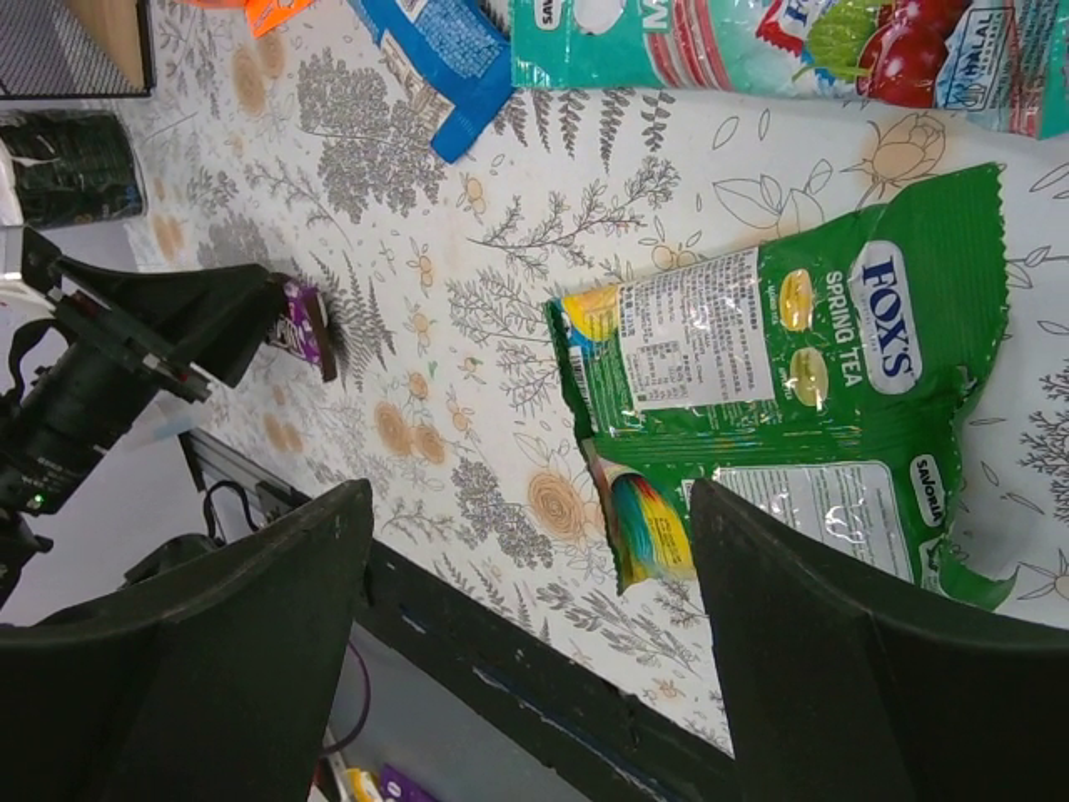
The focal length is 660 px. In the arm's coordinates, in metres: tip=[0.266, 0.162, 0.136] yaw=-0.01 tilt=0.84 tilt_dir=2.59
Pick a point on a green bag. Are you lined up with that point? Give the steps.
Green bag: at (802, 360)
Spot straight below the gripper: (745, 364)
Offset right in the picture ≈ 0.018 m
Offset up in the picture ≈ 0.007 m
Picture right, in the arm's axes = (cos(yaw), sin(yaw)) = (cos(-0.01), sin(-0.01)) = (1.000, -0.010)
Picture up, in the arm's axes = (-sin(yaw), cos(yaw)) = (0.010, 1.000)
Move = offset right × picture right + offset up × picture up = 0.018 × (1.000, -0.010) + 0.007 × (0.010, 1.000) = (0.018, 0.007) m
Goal = tip + move = (0.266, 0.162) + (0.018, 0.007) = (0.284, 0.169) m
Length of the move = √(0.018² + 0.007²) = 0.019 m
Lined up (within 0.02 m)? 0.019 < 0.02, so yes
